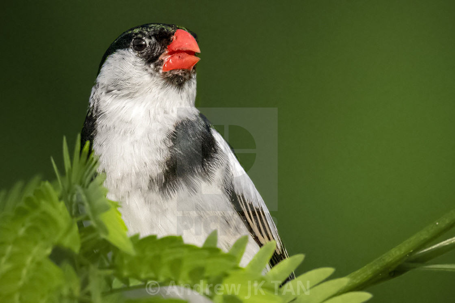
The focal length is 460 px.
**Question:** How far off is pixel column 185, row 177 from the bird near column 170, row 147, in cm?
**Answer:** 0.8 cm.

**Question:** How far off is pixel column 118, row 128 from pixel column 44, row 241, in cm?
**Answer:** 6.0 cm.

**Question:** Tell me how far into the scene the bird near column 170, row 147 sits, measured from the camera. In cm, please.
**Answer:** 10.2 cm.

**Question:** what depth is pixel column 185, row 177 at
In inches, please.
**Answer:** 4.0 in.

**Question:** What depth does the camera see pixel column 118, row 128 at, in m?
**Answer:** 0.105 m.

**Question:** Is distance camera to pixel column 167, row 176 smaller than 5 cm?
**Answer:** No.

